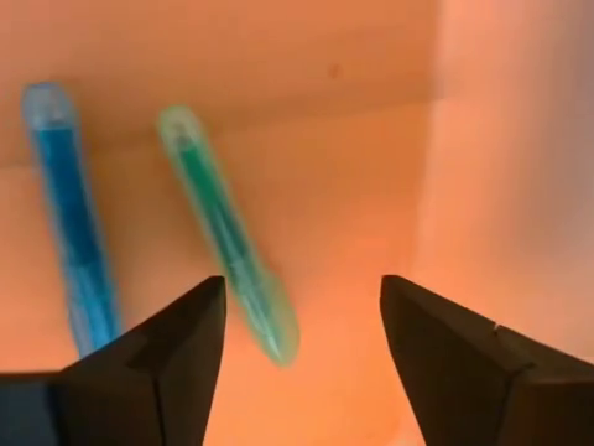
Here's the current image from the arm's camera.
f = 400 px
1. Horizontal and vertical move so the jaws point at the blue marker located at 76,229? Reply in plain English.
Jog 61 mm left and 19 mm up.
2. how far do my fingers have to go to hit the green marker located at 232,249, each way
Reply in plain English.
Move the gripper 22 mm left, 8 mm up and 13 mm forward.
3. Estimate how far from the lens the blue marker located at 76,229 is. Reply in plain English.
104 mm, roughly.
